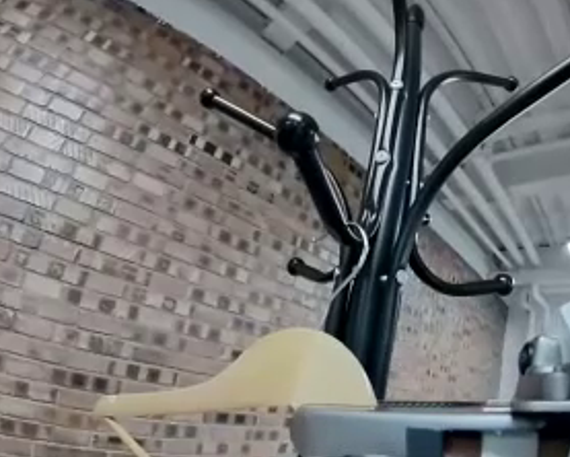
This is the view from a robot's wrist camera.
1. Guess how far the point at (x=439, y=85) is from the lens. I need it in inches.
~13.6 in
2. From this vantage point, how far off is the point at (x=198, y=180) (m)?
~1.204 m
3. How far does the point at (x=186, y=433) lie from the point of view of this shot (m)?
~0.948 m
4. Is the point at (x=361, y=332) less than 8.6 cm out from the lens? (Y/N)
N
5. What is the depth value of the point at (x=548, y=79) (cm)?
~17.5 cm
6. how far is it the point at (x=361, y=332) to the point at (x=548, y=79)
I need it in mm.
~232 mm
